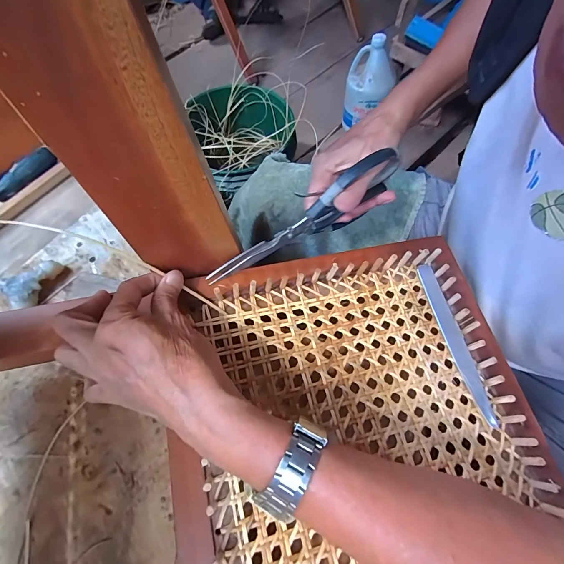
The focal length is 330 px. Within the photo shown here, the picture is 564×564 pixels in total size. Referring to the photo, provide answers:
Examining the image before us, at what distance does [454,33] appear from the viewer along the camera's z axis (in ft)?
1.10

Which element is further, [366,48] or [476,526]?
[366,48]

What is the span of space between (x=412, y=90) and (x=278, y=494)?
0.36m

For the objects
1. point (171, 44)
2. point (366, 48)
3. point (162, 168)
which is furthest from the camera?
point (171, 44)

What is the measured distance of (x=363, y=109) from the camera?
1099 millimetres

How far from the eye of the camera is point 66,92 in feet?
0.46

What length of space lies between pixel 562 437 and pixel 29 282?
2.207ft

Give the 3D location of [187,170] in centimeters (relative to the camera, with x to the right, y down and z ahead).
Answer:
(-5.6, -6.6, 19.4)

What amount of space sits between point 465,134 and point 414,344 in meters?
1.12

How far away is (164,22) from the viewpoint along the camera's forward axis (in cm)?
166.9

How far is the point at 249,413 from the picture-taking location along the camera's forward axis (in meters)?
0.19

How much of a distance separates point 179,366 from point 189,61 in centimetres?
177.5

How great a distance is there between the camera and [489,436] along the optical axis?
26.3 centimetres

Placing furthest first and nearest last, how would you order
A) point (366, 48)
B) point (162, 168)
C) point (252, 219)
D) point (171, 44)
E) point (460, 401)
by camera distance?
point (171, 44), point (366, 48), point (252, 219), point (460, 401), point (162, 168)

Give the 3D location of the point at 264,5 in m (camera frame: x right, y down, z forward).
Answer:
(-0.087, -1.361, 1.600)

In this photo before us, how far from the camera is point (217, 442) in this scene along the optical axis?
0.19 metres

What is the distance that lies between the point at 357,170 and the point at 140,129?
183 mm

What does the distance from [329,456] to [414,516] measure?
1.95 inches

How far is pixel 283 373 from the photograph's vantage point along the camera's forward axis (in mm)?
274

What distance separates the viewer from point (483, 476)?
9.88 inches

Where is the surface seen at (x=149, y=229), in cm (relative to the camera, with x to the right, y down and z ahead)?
(-9.6, -3.8, 23.6)

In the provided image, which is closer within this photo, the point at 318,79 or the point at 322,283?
the point at 322,283

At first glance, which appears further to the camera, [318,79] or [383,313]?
[318,79]
